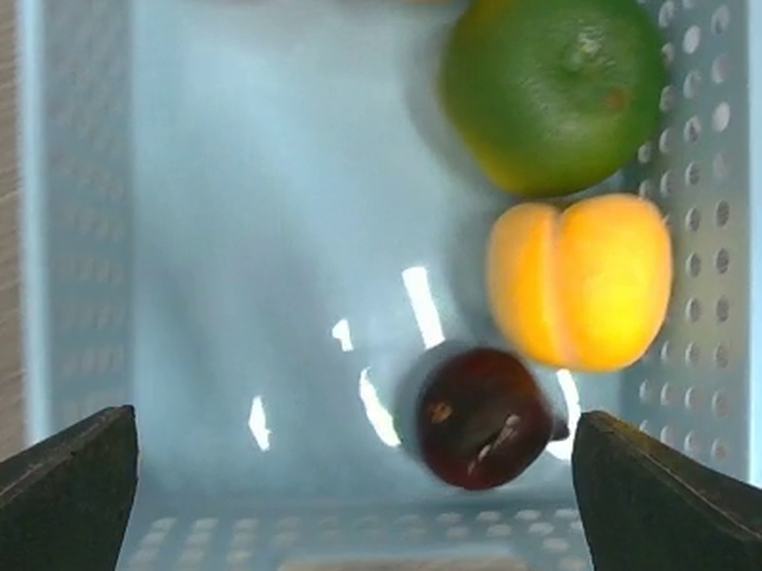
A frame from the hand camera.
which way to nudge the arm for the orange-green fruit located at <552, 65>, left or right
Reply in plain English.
My answer: right.
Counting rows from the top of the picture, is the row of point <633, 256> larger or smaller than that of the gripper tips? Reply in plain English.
The row number is smaller for point <633, 256>.
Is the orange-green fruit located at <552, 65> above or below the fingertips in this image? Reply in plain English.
In the image, the orange-green fruit located at <552, 65> is above the fingertips.
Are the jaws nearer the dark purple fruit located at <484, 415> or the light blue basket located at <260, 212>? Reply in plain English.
The dark purple fruit — that one's closer.
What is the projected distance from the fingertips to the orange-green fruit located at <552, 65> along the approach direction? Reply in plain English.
Roughly 14 centimeters ahead of the tips.
